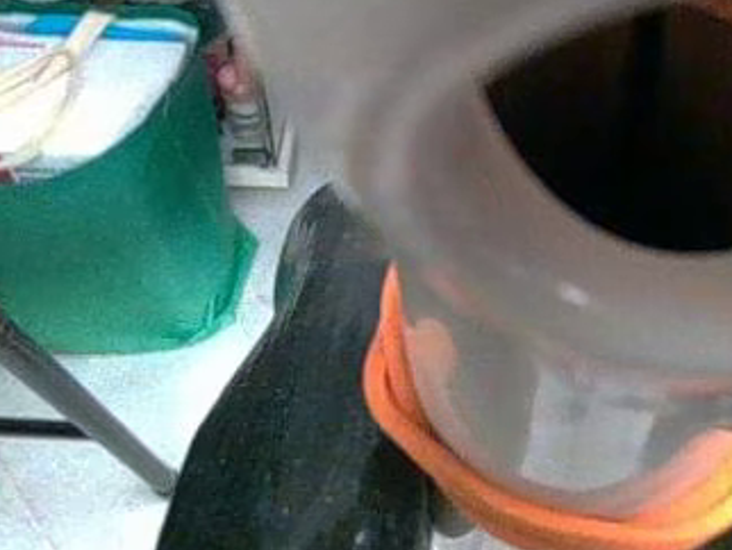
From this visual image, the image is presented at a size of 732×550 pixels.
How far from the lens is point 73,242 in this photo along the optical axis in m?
0.85

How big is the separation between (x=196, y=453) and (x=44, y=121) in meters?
0.85

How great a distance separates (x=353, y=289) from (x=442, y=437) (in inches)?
0.62

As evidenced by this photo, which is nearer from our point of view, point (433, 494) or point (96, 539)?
point (433, 494)

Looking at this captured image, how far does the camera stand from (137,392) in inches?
38.16

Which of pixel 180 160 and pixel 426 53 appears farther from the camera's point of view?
pixel 180 160

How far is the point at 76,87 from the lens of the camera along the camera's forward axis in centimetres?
88.2

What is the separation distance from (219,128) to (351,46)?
102.6cm

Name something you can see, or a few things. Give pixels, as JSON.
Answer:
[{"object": "grey handle", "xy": [637, 78]}]

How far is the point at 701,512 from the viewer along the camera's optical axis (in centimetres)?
6.0

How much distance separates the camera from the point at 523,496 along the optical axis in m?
0.06

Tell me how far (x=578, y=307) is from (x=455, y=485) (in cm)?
1.7

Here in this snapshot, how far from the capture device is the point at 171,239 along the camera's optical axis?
91.6 cm

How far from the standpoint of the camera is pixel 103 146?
827 millimetres

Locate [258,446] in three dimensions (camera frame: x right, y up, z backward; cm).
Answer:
(-0.7, -1.1, -6.3)

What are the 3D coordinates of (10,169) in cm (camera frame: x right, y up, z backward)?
(-30.2, 9.2, -82.5)

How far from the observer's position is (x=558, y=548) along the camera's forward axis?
6.2 centimetres
